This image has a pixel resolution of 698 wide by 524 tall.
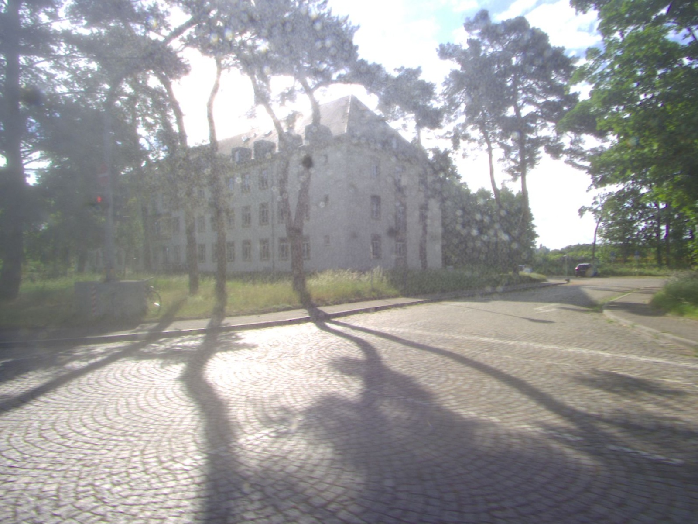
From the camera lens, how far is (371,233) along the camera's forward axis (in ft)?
129

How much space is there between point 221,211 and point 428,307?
26.7 ft

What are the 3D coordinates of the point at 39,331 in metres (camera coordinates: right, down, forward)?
(-7.40, 1.60, 10.34)

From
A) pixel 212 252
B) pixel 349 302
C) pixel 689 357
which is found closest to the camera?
pixel 689 357

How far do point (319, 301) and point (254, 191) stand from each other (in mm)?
31864

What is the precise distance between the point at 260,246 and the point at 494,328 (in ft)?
121

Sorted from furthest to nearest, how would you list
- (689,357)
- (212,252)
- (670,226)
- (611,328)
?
(670,226) > (212,252) > (611,328) > (689,357)

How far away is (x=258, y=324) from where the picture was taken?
1158 cm

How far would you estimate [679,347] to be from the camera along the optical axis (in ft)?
26.9

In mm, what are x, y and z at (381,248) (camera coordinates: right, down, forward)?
(3129, -1236, 40622)

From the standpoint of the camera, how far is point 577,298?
19525 millimetres

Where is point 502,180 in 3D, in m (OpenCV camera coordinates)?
(13.94, -7.05, 38.69)

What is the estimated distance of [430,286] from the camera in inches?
864

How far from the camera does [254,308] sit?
13.7m

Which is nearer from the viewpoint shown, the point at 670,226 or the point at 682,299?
the point at 682,299

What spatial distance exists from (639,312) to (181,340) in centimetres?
1282

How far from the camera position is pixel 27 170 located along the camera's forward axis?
57.2ft

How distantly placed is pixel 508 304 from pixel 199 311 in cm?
1116

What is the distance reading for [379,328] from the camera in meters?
10.6

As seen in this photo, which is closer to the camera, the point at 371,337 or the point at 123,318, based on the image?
the point at 371,337

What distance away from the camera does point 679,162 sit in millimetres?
13983

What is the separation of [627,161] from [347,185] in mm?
25467

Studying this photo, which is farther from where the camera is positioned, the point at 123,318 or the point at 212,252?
the point at 212,252
